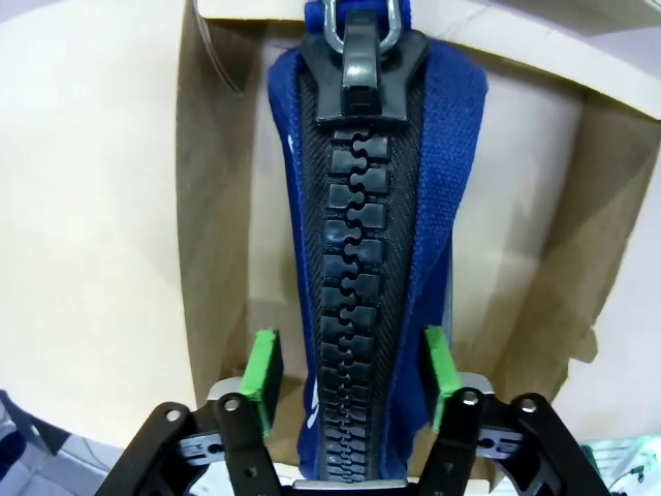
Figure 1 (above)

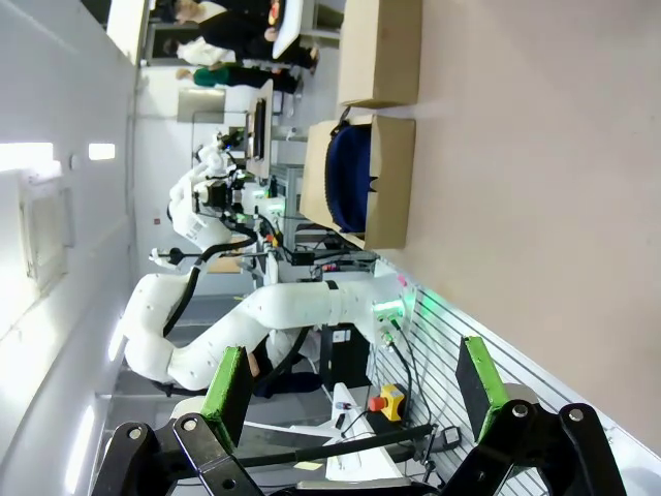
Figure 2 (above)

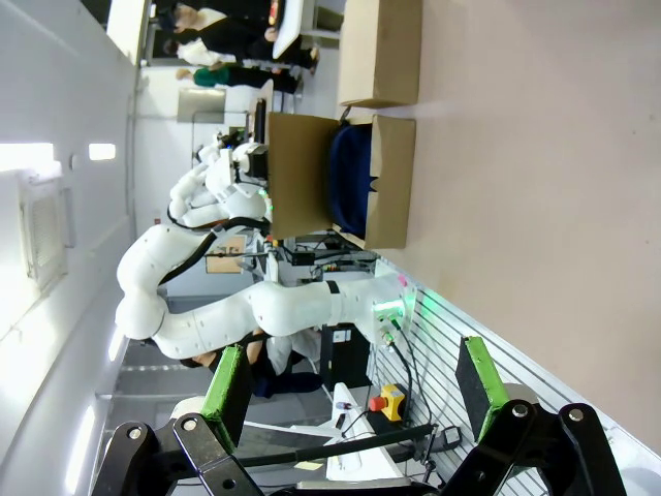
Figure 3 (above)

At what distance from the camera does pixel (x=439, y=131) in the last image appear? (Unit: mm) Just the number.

578

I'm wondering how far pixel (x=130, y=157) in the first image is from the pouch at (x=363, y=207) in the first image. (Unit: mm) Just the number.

96

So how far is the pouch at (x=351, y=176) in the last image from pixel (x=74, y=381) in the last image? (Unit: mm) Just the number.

3313

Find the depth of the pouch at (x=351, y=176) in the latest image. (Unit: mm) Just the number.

720

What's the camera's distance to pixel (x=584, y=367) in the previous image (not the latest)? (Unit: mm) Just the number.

331

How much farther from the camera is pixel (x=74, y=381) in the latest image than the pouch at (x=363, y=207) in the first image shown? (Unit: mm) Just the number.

2618

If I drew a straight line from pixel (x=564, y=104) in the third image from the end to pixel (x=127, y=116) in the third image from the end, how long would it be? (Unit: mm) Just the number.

214

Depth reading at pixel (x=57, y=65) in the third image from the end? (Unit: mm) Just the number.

108

